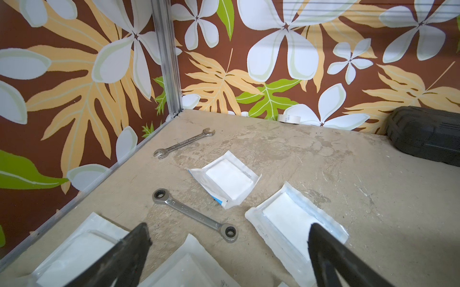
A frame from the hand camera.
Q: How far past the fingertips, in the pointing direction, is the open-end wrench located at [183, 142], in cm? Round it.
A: 26 centimeters
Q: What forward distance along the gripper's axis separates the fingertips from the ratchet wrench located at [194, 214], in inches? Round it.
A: 4 inches
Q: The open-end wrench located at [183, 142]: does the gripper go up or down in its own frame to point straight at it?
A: down
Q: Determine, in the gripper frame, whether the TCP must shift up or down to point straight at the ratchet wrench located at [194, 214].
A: down
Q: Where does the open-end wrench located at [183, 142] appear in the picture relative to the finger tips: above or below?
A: above
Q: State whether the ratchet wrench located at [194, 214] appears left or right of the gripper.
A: left
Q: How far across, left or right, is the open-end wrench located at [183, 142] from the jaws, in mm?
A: left by 101 millimeters
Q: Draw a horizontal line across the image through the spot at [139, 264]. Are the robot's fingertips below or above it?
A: above
